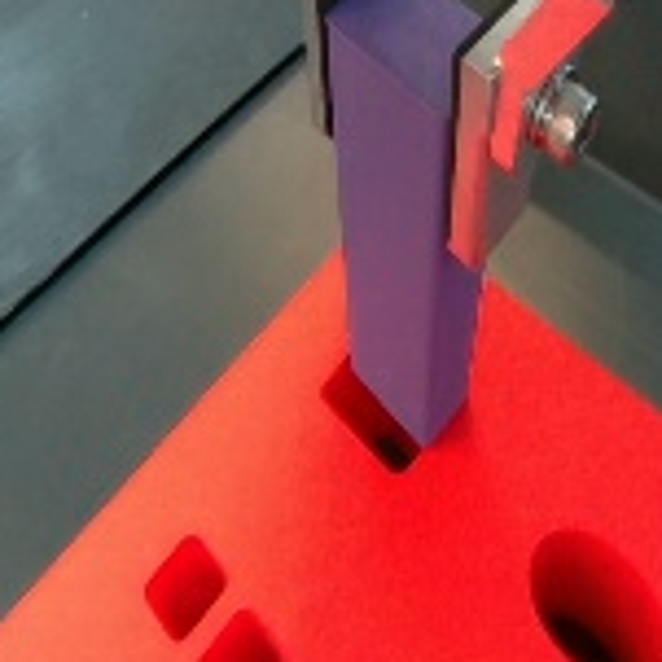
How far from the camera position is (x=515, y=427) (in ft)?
0.651

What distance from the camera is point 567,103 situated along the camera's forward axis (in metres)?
0.104

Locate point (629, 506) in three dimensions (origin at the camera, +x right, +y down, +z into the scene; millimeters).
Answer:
(81, 36, 182)

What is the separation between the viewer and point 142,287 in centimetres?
31.7

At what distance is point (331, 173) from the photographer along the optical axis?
331 millimetres

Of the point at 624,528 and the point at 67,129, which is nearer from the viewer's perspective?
the point at 624,528

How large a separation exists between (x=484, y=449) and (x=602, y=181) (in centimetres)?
15.1

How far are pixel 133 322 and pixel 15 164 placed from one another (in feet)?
0.267

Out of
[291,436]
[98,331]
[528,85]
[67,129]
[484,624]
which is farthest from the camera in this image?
[67,129]

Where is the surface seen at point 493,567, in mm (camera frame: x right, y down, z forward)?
(43, 47, 181)

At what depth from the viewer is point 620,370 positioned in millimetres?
256

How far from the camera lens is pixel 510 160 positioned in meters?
0.111

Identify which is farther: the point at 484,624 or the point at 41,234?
the point at 41,234

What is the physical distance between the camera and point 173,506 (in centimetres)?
20.7

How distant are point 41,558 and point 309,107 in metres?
0.202

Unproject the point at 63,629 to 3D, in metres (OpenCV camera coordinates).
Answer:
(-0.074, 0.062, 0.196)

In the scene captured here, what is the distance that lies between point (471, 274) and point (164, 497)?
10.7 centimetres

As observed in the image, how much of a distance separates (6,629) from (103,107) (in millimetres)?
201

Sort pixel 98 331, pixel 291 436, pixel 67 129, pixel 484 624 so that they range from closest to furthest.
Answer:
1. pixel 484 624
2. pixel 291 436
3. pixel 98 331
4. pixel 67 129

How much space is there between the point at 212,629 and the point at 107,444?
113 millimetres

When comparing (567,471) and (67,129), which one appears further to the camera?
(67,129)

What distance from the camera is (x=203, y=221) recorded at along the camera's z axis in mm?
330

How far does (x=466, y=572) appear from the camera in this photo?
7.15 inches
